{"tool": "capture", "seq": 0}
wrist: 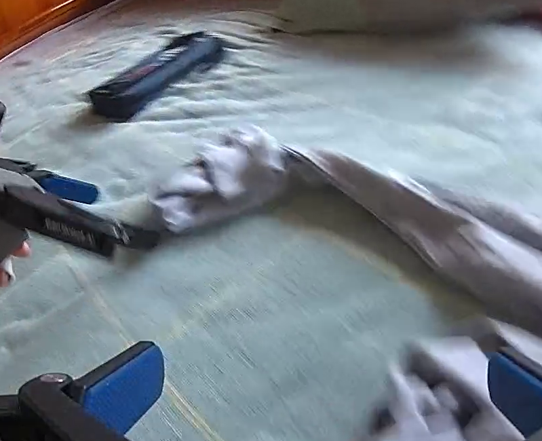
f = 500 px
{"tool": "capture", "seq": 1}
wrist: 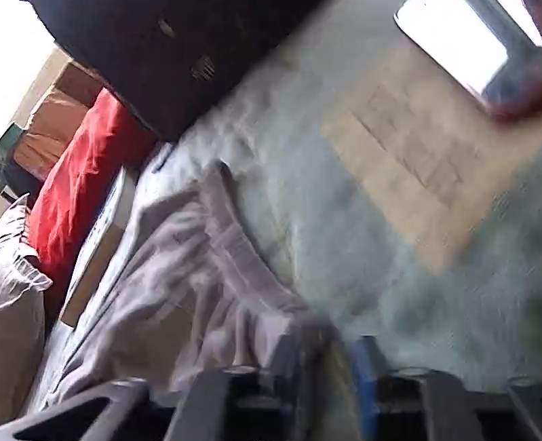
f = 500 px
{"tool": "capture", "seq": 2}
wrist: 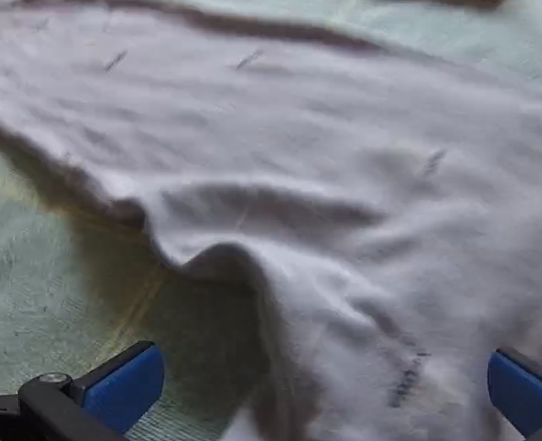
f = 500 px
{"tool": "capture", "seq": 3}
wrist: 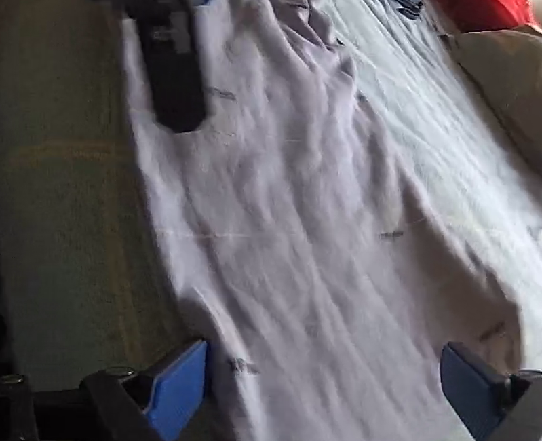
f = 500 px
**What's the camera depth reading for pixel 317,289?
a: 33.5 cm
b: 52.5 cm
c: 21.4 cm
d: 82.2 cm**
c

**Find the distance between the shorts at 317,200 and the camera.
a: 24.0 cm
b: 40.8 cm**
a

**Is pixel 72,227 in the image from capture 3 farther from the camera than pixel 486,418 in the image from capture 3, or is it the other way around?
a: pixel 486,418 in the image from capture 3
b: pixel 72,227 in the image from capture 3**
b

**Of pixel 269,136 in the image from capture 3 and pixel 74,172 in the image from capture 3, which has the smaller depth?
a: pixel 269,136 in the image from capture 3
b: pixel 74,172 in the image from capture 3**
b

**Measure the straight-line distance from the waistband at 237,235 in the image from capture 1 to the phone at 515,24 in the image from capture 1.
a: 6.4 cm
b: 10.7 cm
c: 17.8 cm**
c

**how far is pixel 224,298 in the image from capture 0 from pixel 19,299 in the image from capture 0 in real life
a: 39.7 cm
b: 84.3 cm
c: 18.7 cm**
c

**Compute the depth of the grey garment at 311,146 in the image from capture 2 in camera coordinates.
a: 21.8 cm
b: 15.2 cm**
a

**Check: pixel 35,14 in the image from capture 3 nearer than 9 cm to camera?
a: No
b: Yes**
a

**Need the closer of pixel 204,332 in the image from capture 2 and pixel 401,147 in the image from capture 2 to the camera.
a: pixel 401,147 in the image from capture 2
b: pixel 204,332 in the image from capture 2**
b

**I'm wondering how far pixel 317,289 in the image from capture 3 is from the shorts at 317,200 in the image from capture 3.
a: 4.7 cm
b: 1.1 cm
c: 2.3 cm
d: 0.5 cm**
a

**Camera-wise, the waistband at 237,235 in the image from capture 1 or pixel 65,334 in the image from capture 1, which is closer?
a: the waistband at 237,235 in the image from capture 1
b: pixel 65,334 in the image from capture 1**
a

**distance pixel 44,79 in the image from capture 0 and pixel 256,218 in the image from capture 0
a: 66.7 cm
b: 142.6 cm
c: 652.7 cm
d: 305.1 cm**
a

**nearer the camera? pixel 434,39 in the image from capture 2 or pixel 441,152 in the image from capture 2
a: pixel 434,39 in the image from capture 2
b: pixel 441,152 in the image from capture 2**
b

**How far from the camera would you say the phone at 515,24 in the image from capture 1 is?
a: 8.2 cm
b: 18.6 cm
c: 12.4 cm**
b

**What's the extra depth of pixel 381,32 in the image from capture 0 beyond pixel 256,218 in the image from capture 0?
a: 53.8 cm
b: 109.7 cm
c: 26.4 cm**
c

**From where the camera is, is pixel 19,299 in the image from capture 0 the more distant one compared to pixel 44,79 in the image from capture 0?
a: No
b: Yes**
a

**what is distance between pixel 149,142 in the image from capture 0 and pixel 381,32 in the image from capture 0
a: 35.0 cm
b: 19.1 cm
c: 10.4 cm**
a

